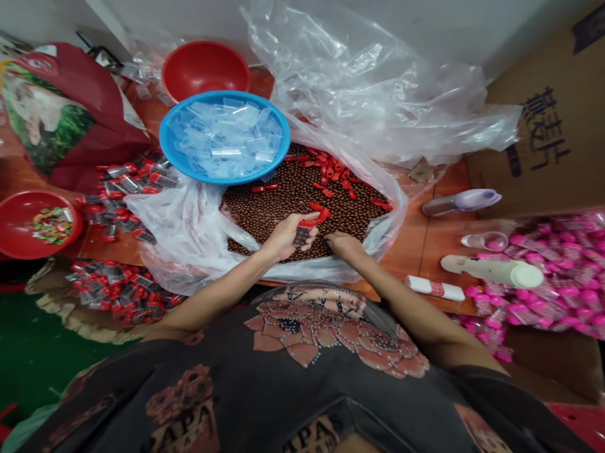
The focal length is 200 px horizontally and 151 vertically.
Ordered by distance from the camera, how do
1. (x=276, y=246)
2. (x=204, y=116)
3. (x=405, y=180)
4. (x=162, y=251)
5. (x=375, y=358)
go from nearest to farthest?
(x=375, y=358)
(x=276, y=246)
(x=204, y=116)
(x=162, y=251)
(x=405, y=180)

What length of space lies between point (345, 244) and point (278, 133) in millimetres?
409

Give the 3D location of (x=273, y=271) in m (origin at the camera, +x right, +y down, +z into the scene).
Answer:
(-0.078, 0.156, 0.504)

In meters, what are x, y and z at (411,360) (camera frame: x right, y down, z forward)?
(0.091, 0.151, 0.180)

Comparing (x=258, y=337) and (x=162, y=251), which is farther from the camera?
(x=162, y=251)

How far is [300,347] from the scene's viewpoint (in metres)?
0.173

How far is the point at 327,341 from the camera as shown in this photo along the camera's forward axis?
185 millimetres

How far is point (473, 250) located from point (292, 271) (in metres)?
0.553

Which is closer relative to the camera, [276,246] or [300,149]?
[276,246]

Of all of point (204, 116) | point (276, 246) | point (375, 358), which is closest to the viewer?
point (375, 358)

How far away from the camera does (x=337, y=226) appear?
1.887 ft

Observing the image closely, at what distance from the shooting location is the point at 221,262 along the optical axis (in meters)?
0.506

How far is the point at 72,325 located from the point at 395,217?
1159mm

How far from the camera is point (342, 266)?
21.20 inches

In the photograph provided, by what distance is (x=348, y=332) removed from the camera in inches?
7.86

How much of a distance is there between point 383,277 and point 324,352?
10.65 inches

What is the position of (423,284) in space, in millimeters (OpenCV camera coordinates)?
(335, 214, 595)

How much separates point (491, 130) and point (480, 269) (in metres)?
0.389

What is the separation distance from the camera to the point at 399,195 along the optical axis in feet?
1.691

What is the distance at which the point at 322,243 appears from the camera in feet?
1.853

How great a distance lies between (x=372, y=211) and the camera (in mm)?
586

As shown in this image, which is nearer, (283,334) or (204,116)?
(283,334)

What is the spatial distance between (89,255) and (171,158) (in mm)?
502
